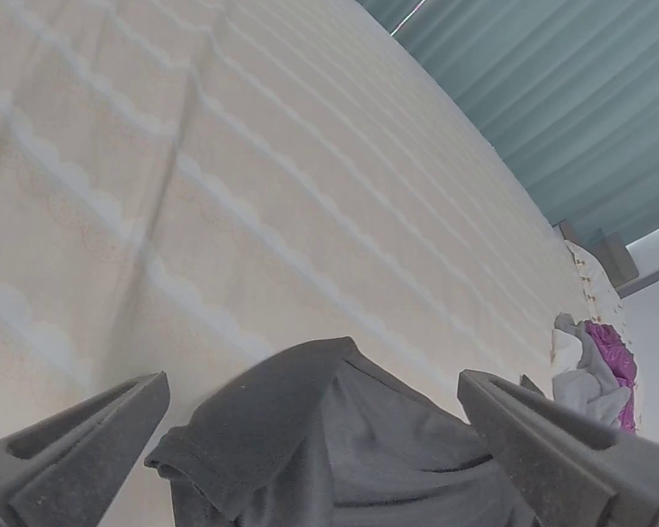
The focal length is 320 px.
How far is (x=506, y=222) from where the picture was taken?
27.02 inches

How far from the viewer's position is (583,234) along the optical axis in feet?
5.005

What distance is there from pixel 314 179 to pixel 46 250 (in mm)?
225

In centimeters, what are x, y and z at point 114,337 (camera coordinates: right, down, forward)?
(-10.8, 4.0, 14.0)

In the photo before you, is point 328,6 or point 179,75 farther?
point 328,6

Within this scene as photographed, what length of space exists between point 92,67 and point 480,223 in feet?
1.976

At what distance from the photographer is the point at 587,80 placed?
98.3 cm

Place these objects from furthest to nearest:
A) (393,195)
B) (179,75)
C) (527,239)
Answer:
(527,239)
(393,195)
(179,75)

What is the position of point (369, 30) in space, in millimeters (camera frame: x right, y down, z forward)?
(122, -666, 760)

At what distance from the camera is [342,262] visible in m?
0.272

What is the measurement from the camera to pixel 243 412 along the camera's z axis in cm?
15.0

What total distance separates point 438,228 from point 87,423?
42.2 cm

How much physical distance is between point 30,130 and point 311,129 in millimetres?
264

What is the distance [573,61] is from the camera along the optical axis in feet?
3.133

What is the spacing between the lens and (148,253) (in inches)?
6.61

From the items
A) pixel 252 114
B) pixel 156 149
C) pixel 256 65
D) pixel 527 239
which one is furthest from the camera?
pixel 527 239

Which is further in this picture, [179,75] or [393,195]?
[393,195]

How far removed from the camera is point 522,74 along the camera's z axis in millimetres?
1077

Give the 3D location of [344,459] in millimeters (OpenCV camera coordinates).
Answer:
(10, 122, 181)

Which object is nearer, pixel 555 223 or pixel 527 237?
pixel 527 237

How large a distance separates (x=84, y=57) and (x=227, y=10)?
0.796 feet

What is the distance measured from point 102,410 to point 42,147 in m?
0.176

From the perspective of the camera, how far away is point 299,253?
244 mm
